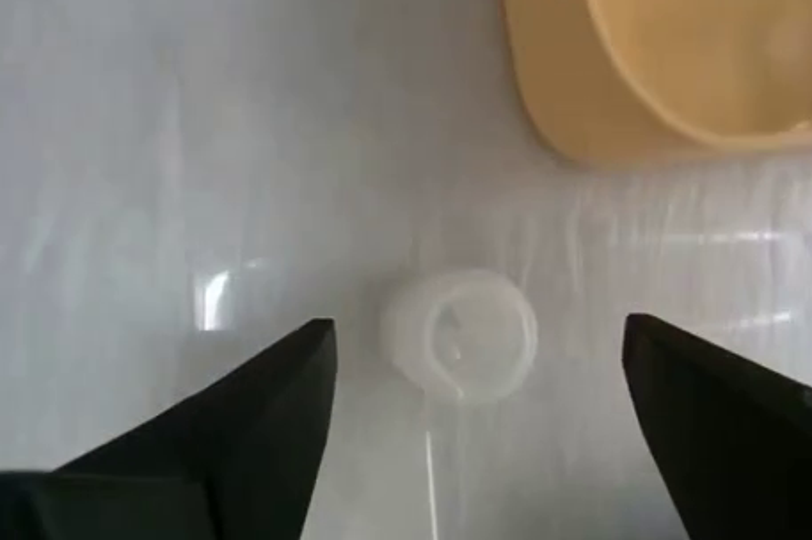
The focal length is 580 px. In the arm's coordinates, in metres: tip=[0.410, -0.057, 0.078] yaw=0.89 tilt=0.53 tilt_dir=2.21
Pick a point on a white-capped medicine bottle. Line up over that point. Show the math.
White-capped medicine bottle: at (461, 336)
Spot straight below the gripper: (433, 346)
Error right in the image ≈ 0.009 m
Error up in the image ≈ 0.003 m
Image right, in the arm's axes = (cos(yaw), sin(yaw)) = (cos(0.89), sin(0.89)) = (0.629, 0.777)
Image up, in the arm's axes = (-sin(yaw), cos(yaw)) = (-0.777, 0.629)
Move = error right * image right + error up * image up = 0.009 * (0.629, 0.777) + 0.003 * (-0.777, 0.629) = (0.003, 0.009) m
New position = tip + move = (0.410, -0.057) + (0.003, 0.009) = (0.413, -0.048) m
Distance to move = sqrt(0.003^2 + 0.009^2) = 0.009 m
Lined up before the move (within 0.02 m)? 0.009 < 0.02, so yes
